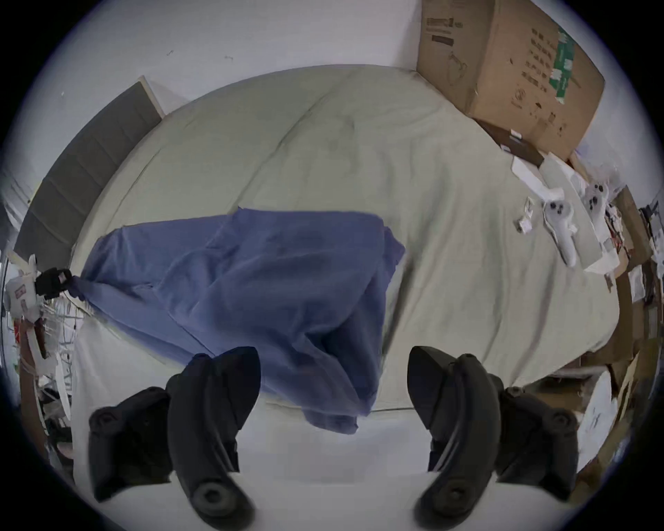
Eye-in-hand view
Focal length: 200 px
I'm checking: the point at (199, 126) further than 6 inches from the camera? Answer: Yes
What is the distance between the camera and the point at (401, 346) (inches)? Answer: 6.3
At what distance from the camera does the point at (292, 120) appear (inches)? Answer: 12.8
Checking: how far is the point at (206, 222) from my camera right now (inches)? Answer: 10.0
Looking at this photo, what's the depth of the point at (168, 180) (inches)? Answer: 11.6
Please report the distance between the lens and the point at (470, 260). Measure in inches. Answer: 7.4
